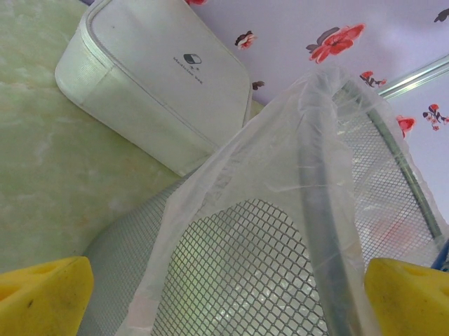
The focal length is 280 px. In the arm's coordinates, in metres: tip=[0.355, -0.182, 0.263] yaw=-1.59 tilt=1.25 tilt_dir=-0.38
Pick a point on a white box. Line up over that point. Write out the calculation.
White box: at (142, 64)
Going straight down, the gripper lands at: (155, 272)
Error right in the picture ≈ 0.005 m, ignoring height (the point only appears left of the landing spot because of the viewpoint)
Error up in the picture ≈ 0.250 m
Picture right, in the arm's axes = (cos(yaw), sin(yaw)) = (cos(-1.59), sin(-1.59)) = (-0.019, -1.000)
Picture up, in the arm's axes = (-sin(yaw), cos(yaw)) = (1.000, -0.019)
Move = error right · picture right + error up · picture up = 0.005 · (-0.019, -1.000) + 0.250 · (1.000, -0.019) = (0.250, -0.010) m
Target = tip + move = (0.355, -0.182) + (0.250, -0.010) = (0.605, -0.192) m
Length of the move = √(0.250² + (-0.010)²) = 0.250 m
Lined up before moving (within 0.02 m)? 0.250 ≥ 0.02, so no
